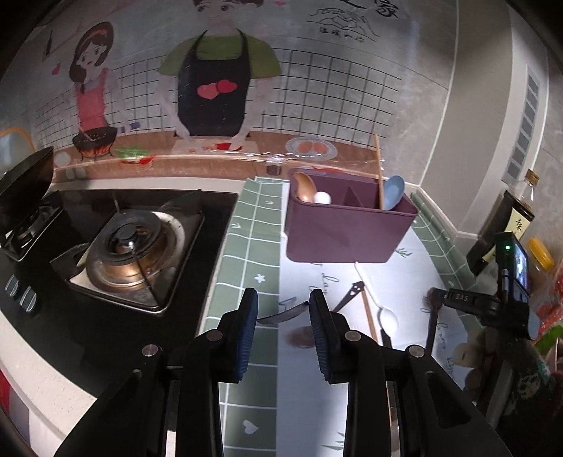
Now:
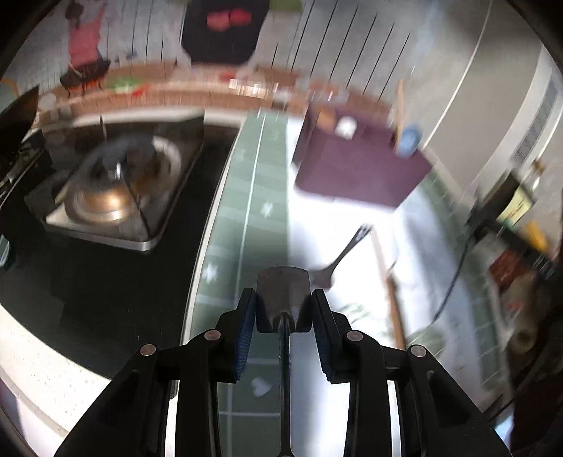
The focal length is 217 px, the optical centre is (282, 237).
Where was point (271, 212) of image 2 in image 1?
[264, 279]
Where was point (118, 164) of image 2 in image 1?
[130, 239]
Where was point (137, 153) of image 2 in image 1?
[146, 229]
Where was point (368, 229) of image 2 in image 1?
[359, 287]
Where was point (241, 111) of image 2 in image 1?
[240, 177]
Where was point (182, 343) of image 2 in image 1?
hidden
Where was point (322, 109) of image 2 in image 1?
[300, 179]
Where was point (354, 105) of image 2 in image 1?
[343, 157]
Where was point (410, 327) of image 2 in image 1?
hidden
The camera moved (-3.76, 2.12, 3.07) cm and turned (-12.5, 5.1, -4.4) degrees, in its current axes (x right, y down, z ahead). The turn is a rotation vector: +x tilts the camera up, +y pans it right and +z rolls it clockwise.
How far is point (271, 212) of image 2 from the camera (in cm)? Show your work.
In image 1: (264, 279)
Lens distortion: small
Without the rotation = (264, 279) rotated by (12.5, -5.1, 4.4) degrees = (243, 229)
Shift in x = 243 − 271 = -28 px
Pixels from centre = 243 − 282 = -39 px
Depth = (focal length × move right − pixels from centre × move ahead) ÷ shift = (217 × (-3.76) − (-39) × 3.07) ÷ (-28) = (-815.92 − (-119.73)) ÷ (-28) = -696.19 ÷ (-28) = 24.9 cm
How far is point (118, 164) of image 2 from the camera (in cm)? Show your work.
In image 1: (130, 239)
Lens distortion: too large to triangulate
Depth by eye ≈ 19.5 cm
